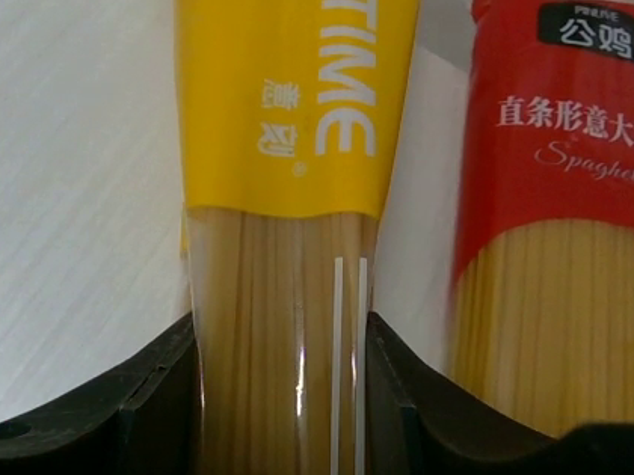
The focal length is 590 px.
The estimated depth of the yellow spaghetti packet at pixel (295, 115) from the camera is 0.14 m.
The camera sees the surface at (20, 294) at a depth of 0.16 m.
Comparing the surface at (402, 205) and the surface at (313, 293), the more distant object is the surface at (402, 205).
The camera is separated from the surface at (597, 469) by 0.03 m.
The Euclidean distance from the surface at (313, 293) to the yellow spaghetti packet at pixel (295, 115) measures 0.04 m.
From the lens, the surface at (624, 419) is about 0.15 m away.
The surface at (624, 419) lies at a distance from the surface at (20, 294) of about 0.16 m.
